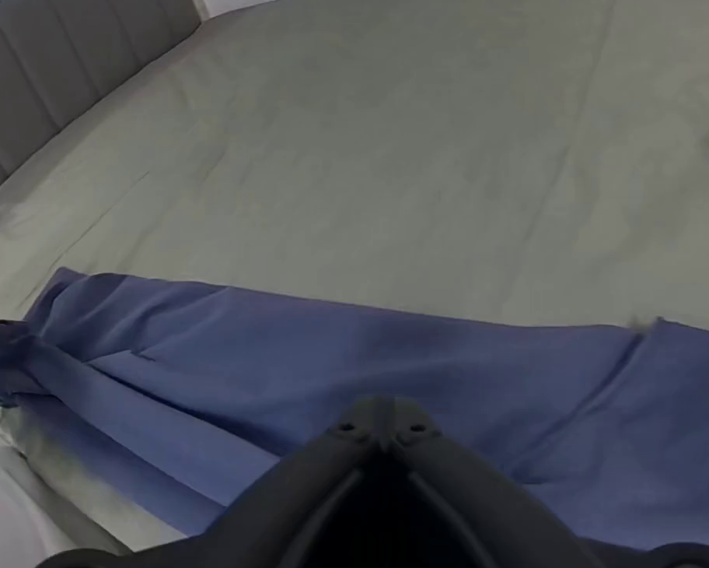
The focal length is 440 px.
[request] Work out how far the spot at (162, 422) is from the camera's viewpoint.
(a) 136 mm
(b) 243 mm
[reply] (b) 243 mm
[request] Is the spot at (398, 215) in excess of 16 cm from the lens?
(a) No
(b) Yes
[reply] (b) Yes
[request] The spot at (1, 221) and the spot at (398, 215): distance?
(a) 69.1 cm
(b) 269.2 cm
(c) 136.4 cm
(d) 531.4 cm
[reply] (a) 69.1 cm
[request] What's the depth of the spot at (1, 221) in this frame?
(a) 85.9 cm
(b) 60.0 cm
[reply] (b) 60.0 cm
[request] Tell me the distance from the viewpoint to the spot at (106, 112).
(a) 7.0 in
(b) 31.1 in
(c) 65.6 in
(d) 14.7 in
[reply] (b) 31.1 in
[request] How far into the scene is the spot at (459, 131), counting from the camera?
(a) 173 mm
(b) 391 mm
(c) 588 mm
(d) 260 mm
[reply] (b) 391 mm
